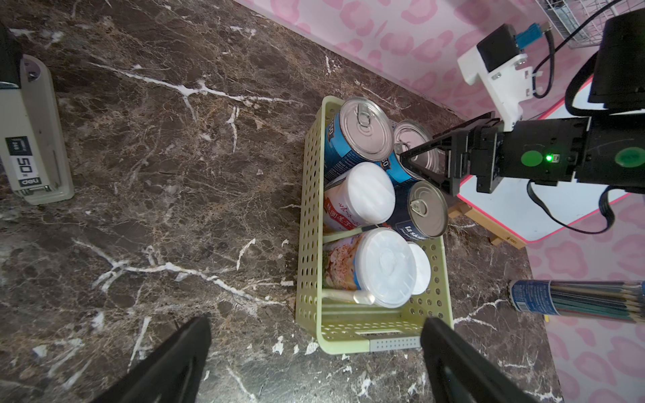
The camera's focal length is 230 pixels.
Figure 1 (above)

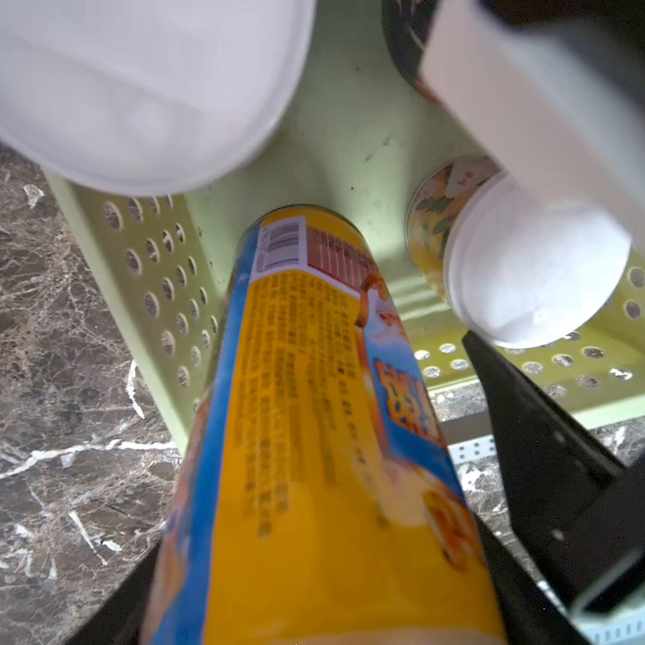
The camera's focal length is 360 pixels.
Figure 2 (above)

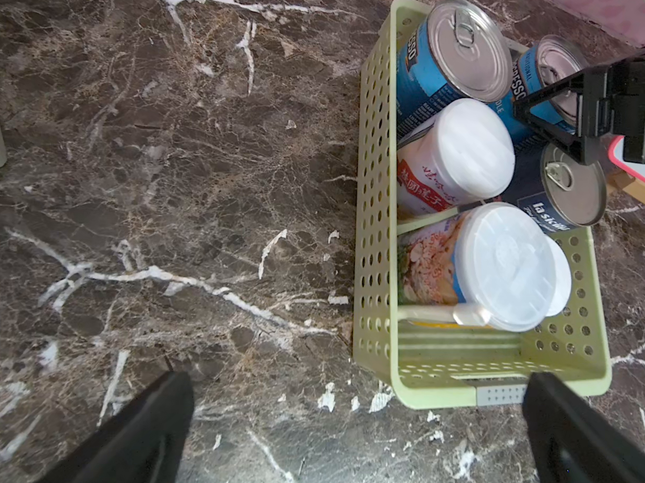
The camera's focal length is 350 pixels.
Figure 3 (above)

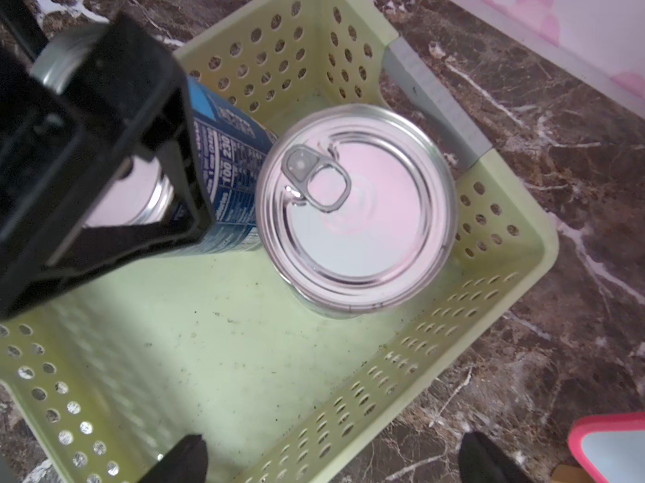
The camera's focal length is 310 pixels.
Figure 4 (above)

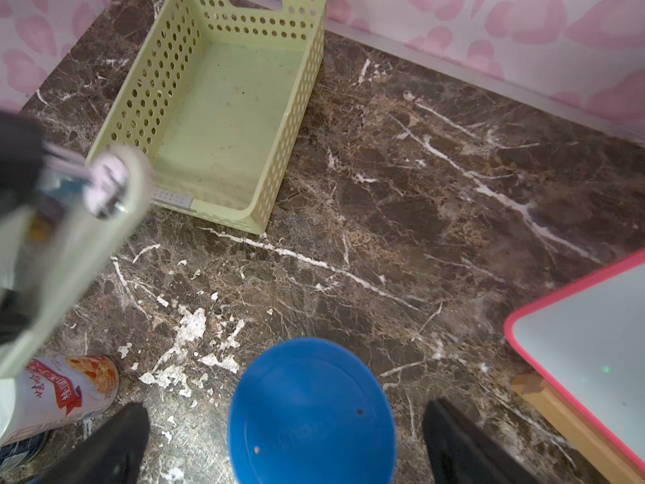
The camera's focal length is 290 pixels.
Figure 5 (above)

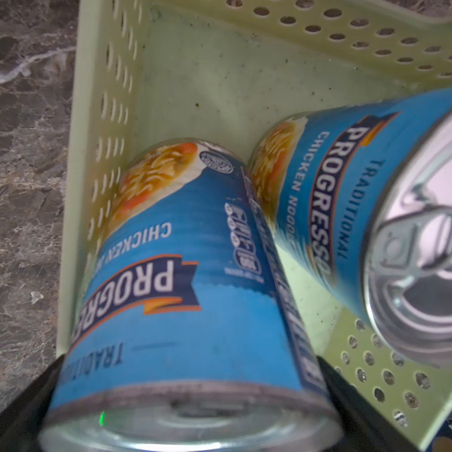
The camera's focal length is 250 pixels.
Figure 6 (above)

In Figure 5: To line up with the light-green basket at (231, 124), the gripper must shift left.
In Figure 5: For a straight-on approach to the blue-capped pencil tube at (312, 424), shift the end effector 0.5 inches to the right and 0.8 inches down.
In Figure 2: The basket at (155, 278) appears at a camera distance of 5.3 inches.
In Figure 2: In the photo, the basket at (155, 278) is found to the left of the gripper.
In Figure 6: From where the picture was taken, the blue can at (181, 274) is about 2.8 inches away.
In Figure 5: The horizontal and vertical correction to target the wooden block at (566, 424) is 8.6 inches to the right and 4.6 inches down.
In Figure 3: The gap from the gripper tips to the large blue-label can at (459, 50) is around 9.3 inches.
